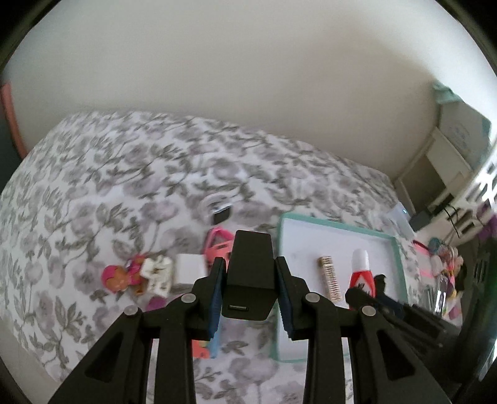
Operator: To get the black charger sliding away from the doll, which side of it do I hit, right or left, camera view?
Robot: left
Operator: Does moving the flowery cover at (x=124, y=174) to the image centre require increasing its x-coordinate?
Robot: yes
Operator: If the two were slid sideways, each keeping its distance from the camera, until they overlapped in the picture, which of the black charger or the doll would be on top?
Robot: the black charger
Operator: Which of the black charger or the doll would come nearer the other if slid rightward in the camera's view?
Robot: the doll
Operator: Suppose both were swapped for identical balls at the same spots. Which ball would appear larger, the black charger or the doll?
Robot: the black charger
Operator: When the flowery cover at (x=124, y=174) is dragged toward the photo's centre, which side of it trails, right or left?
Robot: left
